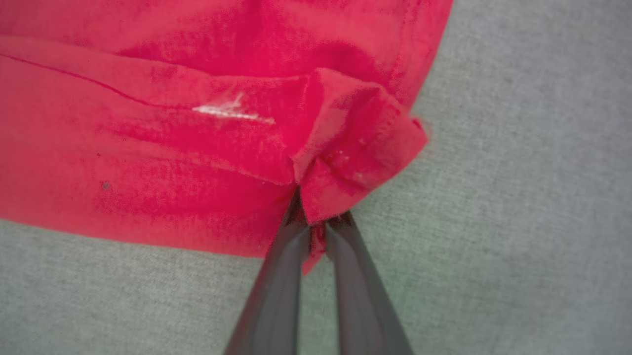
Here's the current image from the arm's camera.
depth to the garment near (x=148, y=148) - 9 cm.
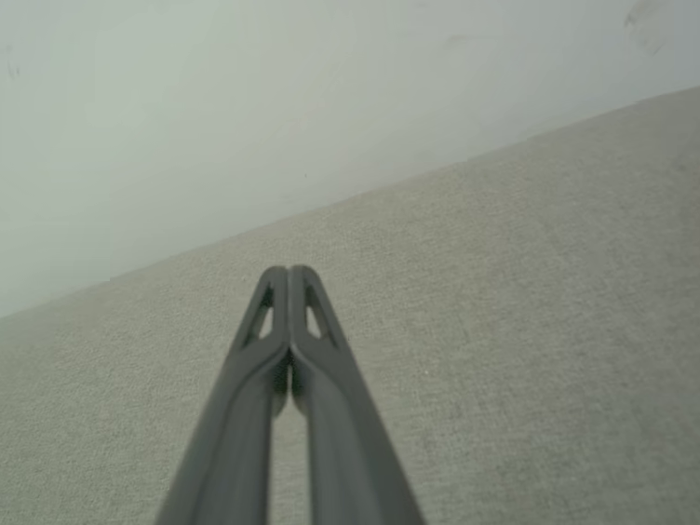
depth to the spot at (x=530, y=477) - 19 cm.
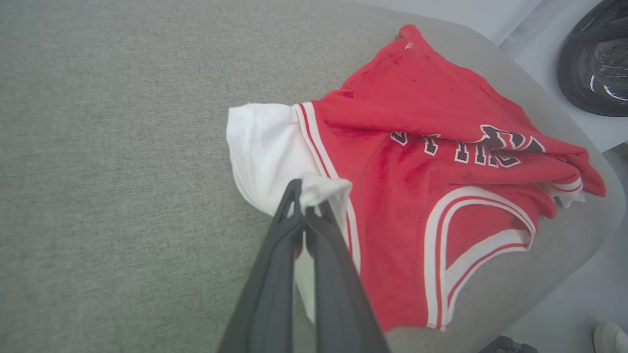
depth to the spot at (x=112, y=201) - 14 cm.
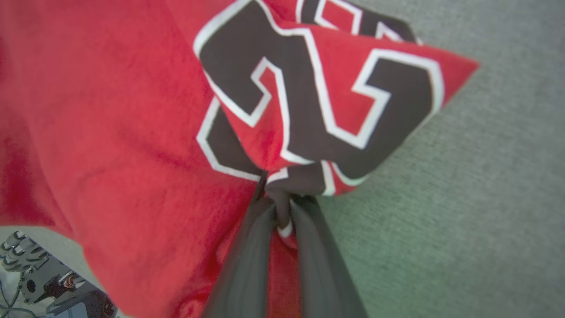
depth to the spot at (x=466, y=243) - 8 cm.
